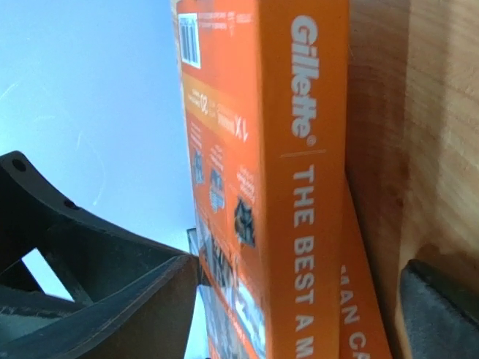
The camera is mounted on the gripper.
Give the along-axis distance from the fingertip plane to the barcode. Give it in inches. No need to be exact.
3 inches
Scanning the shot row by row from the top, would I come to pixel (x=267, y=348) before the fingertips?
no
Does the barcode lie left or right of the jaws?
left
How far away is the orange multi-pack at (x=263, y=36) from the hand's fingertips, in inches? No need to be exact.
3 inches
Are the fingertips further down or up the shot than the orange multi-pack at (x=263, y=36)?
down
